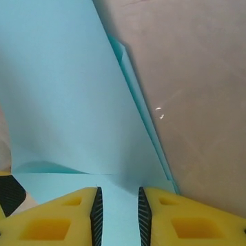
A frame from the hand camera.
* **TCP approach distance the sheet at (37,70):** 0.037 m
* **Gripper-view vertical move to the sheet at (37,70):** up
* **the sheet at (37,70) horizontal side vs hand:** left
